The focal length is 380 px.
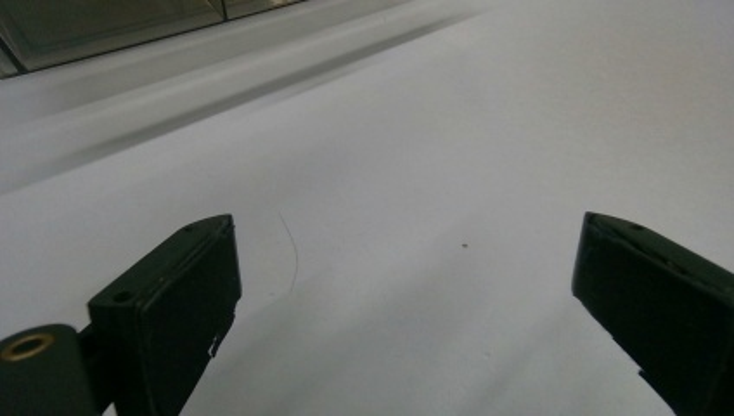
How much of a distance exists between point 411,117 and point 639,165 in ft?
0.367

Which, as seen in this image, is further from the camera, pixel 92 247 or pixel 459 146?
pixel 459 146

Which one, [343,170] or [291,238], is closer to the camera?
[291,238]

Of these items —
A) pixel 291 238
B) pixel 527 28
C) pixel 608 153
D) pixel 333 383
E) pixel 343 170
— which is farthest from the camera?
pixel 527 28

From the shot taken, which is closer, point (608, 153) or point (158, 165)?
point (158, 165)

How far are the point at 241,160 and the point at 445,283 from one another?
9.7cm

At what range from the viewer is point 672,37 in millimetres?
256

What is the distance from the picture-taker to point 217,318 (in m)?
0.082

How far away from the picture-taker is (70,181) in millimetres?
145

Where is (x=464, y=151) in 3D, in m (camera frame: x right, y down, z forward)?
(0.045, -0.026, 0.174)

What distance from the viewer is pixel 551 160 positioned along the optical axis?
0.577ft

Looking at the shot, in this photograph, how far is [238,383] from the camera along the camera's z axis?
0.361ft

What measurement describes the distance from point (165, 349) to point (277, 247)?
0.074m

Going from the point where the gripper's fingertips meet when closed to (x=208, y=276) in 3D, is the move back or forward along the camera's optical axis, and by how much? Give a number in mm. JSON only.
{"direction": "back", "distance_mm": 34}

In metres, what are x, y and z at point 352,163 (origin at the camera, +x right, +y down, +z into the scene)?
(-0.007, -0.019, 0.164)

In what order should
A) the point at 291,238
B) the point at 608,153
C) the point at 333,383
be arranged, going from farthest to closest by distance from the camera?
the point at 608,153 > the point at 291,238 > the point at 333,383

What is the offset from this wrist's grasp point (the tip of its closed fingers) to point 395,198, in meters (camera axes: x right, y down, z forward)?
(0.002, -0.012, 0.041)

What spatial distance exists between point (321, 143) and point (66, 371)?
129mm

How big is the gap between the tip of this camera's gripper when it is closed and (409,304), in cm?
3.0

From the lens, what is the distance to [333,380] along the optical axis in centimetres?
11.3

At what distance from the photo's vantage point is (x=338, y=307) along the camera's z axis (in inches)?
4.96

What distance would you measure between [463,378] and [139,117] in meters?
0.171

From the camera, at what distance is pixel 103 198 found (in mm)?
142

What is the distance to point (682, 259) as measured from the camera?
0.069 m

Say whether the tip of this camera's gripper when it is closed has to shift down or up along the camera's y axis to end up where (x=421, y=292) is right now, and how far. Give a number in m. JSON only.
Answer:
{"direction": "down", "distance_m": 0.022}

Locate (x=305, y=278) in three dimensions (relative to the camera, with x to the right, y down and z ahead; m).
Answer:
(-0.022, 0.024, 0.131)

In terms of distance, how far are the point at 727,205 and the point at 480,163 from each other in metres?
0.113
